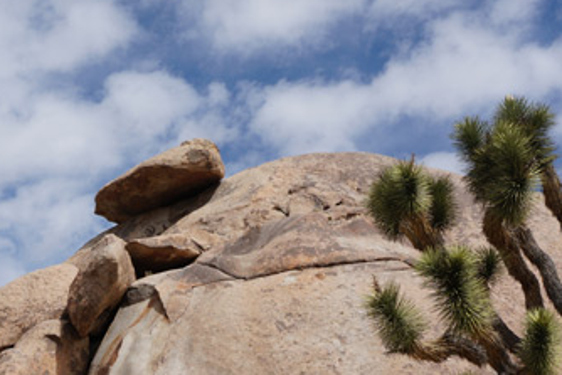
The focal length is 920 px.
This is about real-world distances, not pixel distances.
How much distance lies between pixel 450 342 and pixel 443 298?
803mm

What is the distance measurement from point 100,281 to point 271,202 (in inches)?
272

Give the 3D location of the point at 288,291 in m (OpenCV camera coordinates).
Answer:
(0.18, 2.52, 22.02)

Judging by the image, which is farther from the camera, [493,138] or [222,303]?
[222,303]

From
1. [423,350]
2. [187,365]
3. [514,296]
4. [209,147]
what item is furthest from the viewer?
[209,147]

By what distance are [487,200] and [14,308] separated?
53.9 ft

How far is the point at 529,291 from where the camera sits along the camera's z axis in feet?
46.4

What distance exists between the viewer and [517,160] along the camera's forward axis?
13.8 m

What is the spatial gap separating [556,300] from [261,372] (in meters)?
8.02

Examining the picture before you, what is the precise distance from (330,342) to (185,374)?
134 inches

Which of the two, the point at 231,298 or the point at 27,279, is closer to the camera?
the point at 231,298

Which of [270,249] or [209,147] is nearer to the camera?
[270,249]

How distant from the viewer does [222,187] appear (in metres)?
31.1

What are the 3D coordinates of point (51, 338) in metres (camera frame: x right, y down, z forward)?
(-6.18, 4.07, 24.12)

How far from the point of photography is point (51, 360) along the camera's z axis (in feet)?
77.4

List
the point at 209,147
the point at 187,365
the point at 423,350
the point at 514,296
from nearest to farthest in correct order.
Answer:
the point at 423,350, the point at 187,365, the point at 514,296, the point at 209,147

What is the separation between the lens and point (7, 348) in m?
24.9

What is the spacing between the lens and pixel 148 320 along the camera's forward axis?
2290 cm

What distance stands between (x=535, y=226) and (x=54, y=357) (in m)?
14.3

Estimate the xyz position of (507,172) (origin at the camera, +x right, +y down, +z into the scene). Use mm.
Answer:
(3334, -204, 13900)

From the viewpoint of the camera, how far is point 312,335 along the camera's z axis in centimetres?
2085

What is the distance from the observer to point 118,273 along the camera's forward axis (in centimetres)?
2362

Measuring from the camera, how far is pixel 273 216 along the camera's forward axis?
1101 inches
